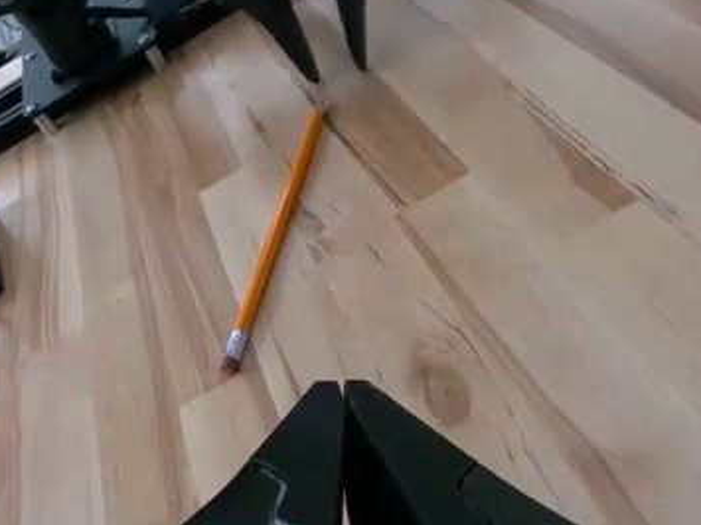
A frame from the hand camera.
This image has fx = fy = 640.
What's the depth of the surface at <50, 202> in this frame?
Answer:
446mm.
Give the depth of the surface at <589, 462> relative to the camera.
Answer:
217mm.
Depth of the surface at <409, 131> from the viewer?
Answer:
358mm.
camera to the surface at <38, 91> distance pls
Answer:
516mm.
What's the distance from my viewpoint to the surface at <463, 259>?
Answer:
289mm.
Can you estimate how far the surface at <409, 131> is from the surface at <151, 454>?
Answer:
215mm.
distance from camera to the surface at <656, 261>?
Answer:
257mm.
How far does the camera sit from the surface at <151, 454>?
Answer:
275mm.
